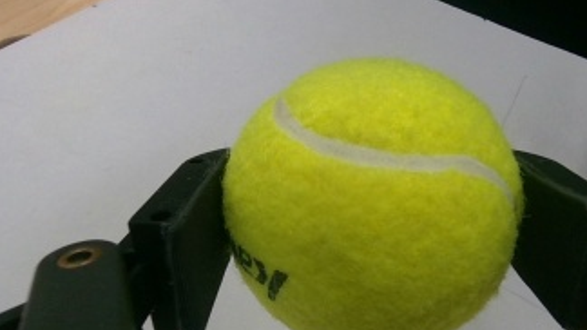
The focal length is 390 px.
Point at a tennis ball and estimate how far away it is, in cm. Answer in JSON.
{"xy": [374, 185], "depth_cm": 7.2}
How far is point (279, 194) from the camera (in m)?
0.078
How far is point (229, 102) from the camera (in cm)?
24.8
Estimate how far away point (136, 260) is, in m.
0.077
